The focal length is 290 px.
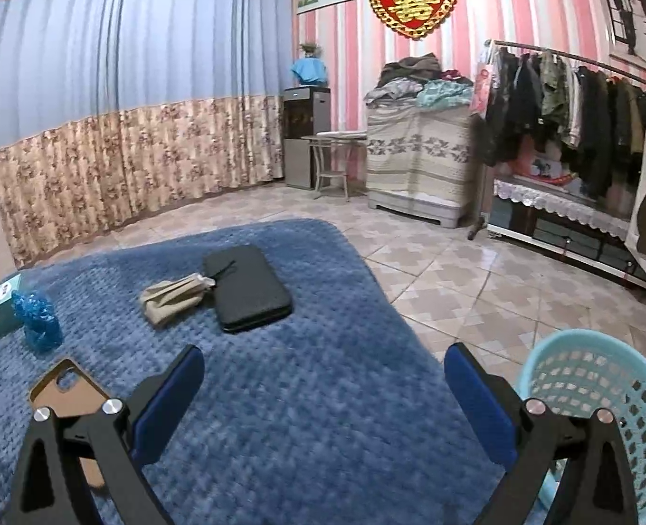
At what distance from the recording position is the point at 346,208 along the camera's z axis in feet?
7.374

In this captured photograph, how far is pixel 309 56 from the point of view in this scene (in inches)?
95.13

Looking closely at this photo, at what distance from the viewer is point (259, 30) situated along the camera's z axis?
87.02 inches

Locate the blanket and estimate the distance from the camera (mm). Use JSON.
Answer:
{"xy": [322, 423], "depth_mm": 188}

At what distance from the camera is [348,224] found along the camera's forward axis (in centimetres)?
193.8

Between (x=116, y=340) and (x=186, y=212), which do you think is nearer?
(x=116, y=340)

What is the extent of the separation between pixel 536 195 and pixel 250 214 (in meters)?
2.049

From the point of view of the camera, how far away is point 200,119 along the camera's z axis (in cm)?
224.1

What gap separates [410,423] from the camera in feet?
0.603

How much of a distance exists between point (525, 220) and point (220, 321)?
195.0 cm

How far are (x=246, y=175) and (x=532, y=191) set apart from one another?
253.2 centimetres

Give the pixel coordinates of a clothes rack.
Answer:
(583,104)

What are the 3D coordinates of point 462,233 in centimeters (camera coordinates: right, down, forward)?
(95.0, -19.8, 182.5)

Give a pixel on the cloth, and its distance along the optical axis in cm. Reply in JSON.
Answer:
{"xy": [175, 301], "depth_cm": 29.5}

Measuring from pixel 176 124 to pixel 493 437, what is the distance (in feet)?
8.953

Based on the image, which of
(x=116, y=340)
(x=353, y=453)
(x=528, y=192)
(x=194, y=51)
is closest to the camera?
(x=353, y=453)

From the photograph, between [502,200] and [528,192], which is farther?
[502,200]

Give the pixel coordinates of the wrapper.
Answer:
[37,320]

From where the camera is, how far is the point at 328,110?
2623 mm

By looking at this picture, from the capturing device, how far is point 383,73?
69.27 inches

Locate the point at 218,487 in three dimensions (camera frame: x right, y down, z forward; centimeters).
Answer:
(-6.7, 14.6, 13.8)
